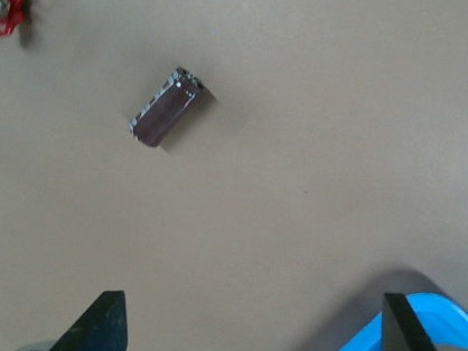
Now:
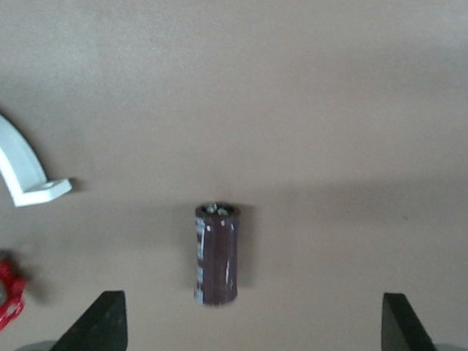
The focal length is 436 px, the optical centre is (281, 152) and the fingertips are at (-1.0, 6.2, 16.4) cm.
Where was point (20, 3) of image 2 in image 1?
out of view
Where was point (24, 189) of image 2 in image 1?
out of view
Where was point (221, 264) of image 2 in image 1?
[167, 116]
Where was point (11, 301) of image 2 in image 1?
[6, 22]
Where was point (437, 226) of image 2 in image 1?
[321, 216]
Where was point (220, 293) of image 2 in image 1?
[148, 133]
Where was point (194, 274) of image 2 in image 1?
[141, 107]
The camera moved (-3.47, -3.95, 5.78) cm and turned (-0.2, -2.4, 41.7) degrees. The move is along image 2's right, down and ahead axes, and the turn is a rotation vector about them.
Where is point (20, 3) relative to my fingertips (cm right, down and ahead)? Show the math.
In image 1: out of view, so can't triangulate
Depth by eye: about 27.0 cm
Right of the camera: about -16.4 cm
Down from the camera: about -9.3 cm
Offset = (right, down, depth) - fingertips = (-16.4, -9.3, 27.0) - (-1.0, 6.2, 16.4) = (-15.4, -15.5, 10.6) cm
Would closing now pinch that exact spot? no
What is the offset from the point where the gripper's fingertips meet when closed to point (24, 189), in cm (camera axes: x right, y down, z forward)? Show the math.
In image 1: out of view, so can't triangulate
Depth by eye: about 27.1 cm
Right of the camera: about -16.2 cm
Down from the camera: about 2.3 cm
Offset = (right, down, depth) - fingertips = (-16.2, 2.3, 27.1) - (-1.0, 6.2, 16.4) = (-15.2, -3.9, 10.7) cm
Would closing now pinch that exact spot? no
